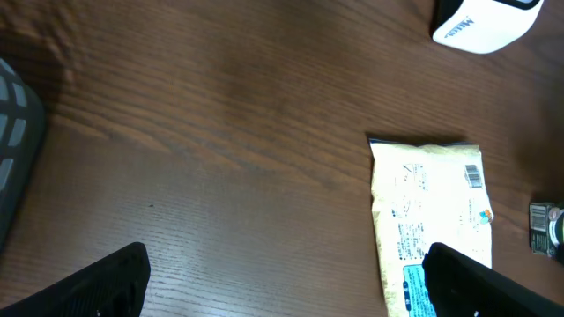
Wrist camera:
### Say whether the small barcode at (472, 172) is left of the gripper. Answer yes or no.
No.

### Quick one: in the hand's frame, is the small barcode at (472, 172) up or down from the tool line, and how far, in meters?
0.071 meters down.

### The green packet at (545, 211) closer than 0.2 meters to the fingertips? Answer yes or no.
No.

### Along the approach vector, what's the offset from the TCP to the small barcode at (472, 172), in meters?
Approx. 0.191 meters.

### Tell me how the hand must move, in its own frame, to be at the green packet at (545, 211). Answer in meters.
0.330 meters right, 0.146 meters down, 0.223 meters forward.

